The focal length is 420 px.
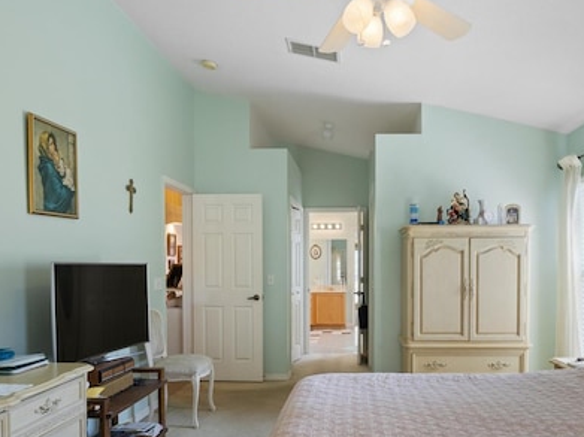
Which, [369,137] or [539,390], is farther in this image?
[369,137]

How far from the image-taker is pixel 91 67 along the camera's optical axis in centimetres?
312

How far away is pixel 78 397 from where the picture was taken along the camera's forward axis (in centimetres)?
200

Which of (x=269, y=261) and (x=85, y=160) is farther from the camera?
(x=269, y=261)

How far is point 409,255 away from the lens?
11.3 ft

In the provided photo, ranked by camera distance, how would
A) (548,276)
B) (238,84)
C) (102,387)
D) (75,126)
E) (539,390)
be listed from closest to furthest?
(539,390), (102,387), (75,126), (548,276), (238,84)

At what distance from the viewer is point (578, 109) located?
333 centimetres

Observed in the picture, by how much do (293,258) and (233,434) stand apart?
2.33m

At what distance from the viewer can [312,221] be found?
910 cm

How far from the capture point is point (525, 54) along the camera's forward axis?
273cm

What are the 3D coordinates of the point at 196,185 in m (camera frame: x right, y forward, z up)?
(-0.99, 4.80, 0.33)

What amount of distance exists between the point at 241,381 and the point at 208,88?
3.12 metres

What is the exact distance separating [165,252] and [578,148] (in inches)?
156

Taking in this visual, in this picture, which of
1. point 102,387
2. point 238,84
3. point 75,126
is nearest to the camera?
point 102,387

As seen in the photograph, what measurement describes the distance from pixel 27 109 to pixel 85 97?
55cm

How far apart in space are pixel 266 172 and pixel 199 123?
896 millimetres

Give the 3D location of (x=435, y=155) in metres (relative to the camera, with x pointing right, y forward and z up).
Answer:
(1.40, 3.99, 0.60)

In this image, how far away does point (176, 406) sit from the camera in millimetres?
3739

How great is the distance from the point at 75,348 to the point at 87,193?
1.04m

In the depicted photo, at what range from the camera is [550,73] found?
2899 millimetres

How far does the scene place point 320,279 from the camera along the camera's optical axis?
30.4ft

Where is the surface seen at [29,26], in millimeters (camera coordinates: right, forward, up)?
(-1372, 2582, 1009)

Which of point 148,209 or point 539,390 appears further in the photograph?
point 148,209
